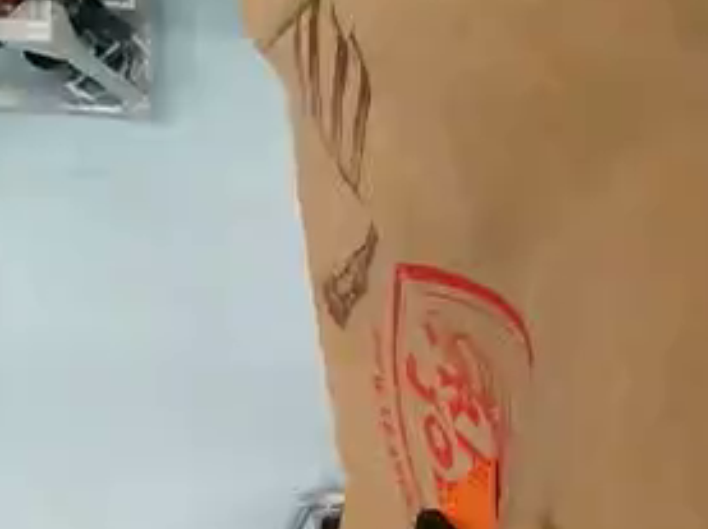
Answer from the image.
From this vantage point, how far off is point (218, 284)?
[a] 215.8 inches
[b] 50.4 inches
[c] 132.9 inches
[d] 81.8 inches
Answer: b
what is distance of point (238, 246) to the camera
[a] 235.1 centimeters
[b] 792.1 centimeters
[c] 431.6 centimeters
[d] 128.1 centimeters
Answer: d
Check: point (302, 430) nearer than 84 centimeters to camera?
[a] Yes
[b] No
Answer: b
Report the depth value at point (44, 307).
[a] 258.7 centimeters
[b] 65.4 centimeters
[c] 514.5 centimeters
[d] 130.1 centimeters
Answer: d
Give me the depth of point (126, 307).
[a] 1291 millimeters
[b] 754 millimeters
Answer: a
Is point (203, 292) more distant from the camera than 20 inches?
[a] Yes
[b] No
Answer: a
